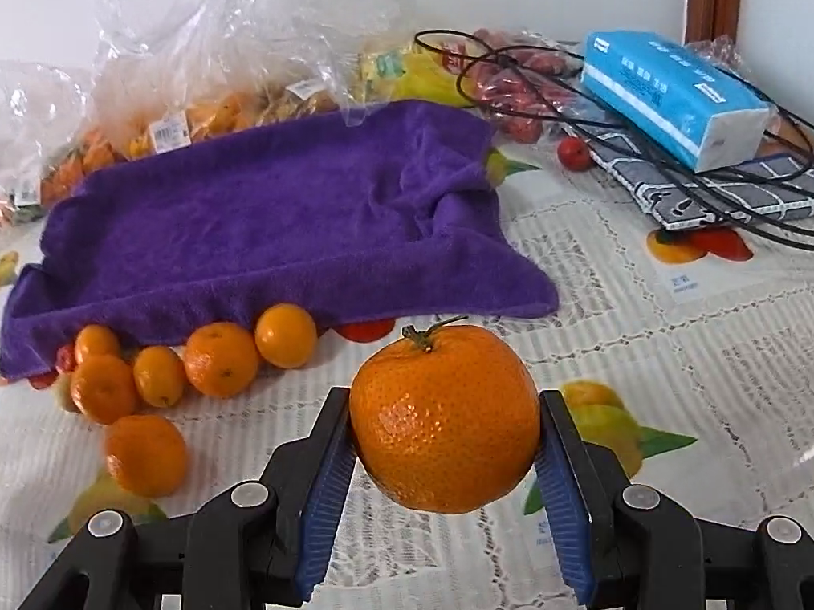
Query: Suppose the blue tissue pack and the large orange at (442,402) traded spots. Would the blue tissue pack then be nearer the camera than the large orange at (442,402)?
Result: yes
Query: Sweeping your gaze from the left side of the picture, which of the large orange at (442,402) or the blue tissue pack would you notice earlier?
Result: the large orange
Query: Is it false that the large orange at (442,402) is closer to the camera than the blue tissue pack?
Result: no
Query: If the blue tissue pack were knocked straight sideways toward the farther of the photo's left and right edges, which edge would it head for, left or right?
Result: left
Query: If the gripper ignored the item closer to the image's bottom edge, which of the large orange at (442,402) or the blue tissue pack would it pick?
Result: the blue tissue pack
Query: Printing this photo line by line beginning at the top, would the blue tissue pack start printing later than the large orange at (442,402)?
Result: no
